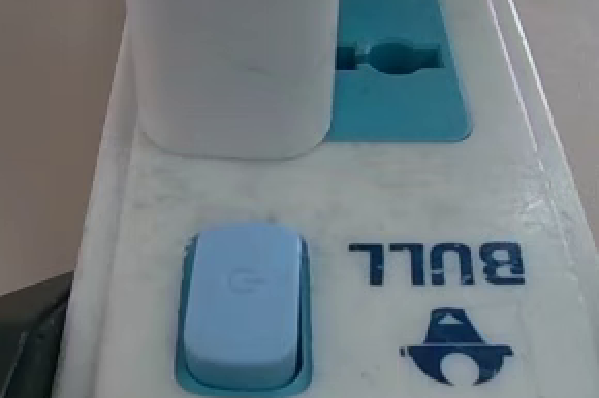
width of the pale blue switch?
1.1 centimeters
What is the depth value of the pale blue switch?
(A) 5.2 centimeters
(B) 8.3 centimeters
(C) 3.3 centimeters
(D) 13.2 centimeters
B
